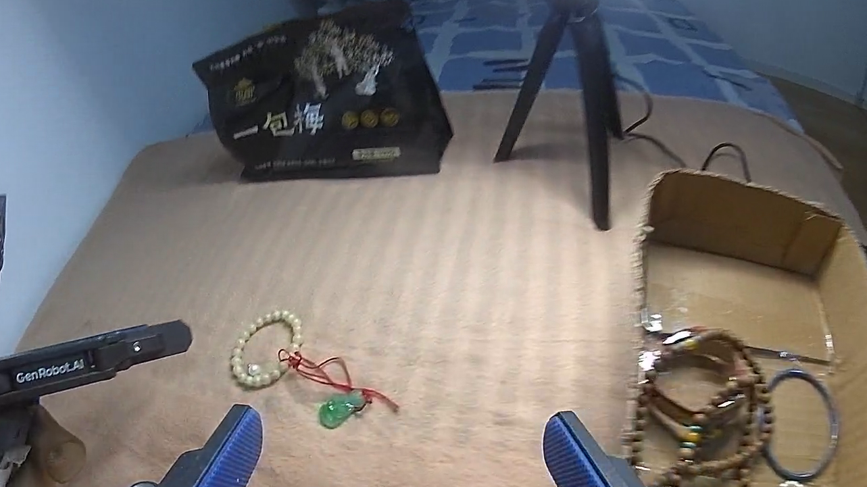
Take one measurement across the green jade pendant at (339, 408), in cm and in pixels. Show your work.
Real size ~ 3.1 cm
Endpoints: (320, 422), (361, 393)
Size in pixels = sqrt((361 - 320)**2 + (422 - 393)**2) = 50 px
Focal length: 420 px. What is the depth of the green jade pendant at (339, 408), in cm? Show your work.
Depth = focal length * real size / size in pixels = 420 * 3.1 / 50 = 26.0 cm
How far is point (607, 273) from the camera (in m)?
0.259
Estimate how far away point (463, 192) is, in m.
0.342
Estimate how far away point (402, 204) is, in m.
0.351
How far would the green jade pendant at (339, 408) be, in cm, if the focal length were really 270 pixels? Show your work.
Depth = focal length * real size / size in pixels = 270 * 3.1 / 50 = 16.7 cm
